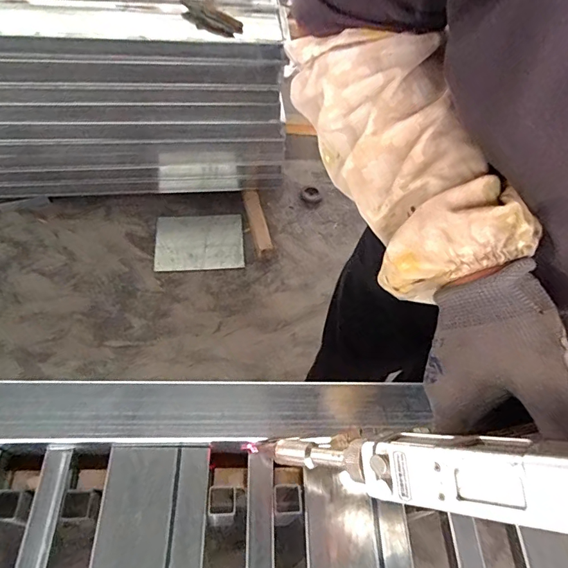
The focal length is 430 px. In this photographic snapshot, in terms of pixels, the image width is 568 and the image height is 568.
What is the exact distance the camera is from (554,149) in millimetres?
209

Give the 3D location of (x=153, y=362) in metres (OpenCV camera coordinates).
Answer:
(-0.389, 0.232, 1.288)

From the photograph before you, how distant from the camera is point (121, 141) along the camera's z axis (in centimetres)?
137.0

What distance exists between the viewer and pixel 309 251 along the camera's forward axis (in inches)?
61.57

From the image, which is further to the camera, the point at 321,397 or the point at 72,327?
the point at 72,327

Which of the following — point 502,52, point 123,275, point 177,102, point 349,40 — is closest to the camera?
point 502,52

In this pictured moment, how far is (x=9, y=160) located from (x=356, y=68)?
1.500m

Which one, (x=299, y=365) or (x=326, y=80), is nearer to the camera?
(x=326, y=80)

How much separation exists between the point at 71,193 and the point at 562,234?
1.580 m

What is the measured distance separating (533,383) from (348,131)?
7.98 inches

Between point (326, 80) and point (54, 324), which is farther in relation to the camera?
point (54, 324)

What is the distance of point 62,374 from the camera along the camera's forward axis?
125.7 centimetres

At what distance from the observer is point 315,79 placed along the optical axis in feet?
1.009

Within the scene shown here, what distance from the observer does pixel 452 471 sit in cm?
22.7

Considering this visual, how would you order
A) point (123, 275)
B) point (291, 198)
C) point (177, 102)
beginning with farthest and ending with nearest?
point (291, 198) → point (123, 275) → point (177, 102)

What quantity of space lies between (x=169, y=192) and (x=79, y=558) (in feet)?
4.560

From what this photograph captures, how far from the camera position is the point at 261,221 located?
1.553m

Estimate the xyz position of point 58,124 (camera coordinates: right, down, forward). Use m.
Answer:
(-0.678, -0.481, 1.304)

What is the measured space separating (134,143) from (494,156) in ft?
4.386

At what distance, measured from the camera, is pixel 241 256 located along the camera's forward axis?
1508mm

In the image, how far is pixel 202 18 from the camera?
1.172m

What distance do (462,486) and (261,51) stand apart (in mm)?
1206

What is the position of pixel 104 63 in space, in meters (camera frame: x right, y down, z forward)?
(-0.487, -0.598, 1.174)
